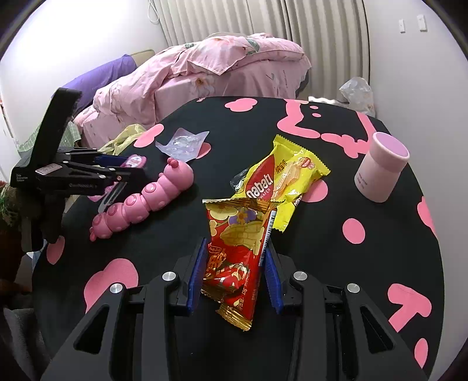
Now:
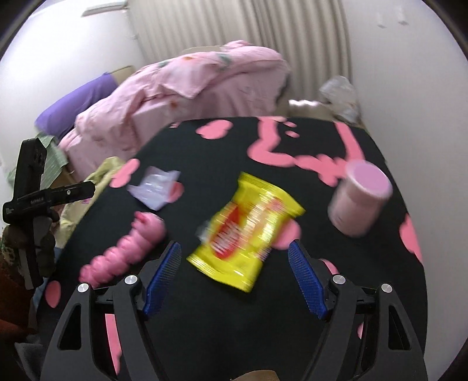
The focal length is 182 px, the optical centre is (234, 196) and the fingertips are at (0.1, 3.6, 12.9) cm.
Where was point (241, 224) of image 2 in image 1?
[274, 178]
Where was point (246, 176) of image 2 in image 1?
[279, 138]
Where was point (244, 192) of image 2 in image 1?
[277, 151]
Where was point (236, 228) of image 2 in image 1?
[270, 181]
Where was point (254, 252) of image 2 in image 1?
[287, 201]
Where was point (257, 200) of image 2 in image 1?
[289, 159]
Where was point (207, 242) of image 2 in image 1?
[243, 190]
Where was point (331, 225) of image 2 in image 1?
[355, 187]
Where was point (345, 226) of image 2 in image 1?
[367, 189]
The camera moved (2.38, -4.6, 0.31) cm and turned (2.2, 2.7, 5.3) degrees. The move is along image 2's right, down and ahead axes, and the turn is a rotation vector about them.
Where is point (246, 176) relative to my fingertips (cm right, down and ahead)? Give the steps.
Same point in image 1: (279, 138)
Lens distortion: too large to triangulate
Estimated depth ≈ 21.9 cm
Right of the camera = (x - centre x) * depth / focal length = (246 - 234) * 21.9 / 182 = 1.4 cm
Down from the camera = (y - centre y) * depth / focal length = (176 - 196) * 21.9 / 182 = -2.4 cm
Offset = (right, down, depth) - fingertips = (1.4, -2.4, 21.9) - (0.1, 3.6, 12.9) = (1.3, -6.0, 9.0) cm
If I closed now, would that point be between the fingertips? no
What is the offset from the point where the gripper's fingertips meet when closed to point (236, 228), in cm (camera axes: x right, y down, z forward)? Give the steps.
Same point in image 1: (270, 181)
Lens distortion: small
Corrected for the turn = (270, 181) rotated by (-2.2, -2.7, -5.3) degrees = (260, 185)
Parallax in y = 185 - 228 = -43 px
Pixels from centre = 185 - 196 = -11 px
Depth = (focal length * move down - pixels from centre * move ahead) / parallax = (182 * (-4.6) - (-11) * 0.31) / (-43) = (-837.2 - (-3.41)) / (-43) = -833.79 / (-43) = 19.4 cm
Right of the camera = (x - centre x) * depth / focal length = (236 - 234) * 19.4 / 182 = 0.2 cm
Down from the camera = (y - centre y) * depth / focal length = (228 - 196) * 19.4 / 182 = 3.4 cm
Offset = (right, down, depth) - fingertips = (0.2, 3.4, 19.4) - (0.1, 3.6, 12.9) = (0.1, -0.2, 6.5) cm
If I closed now, would that point be between the fingertips? no
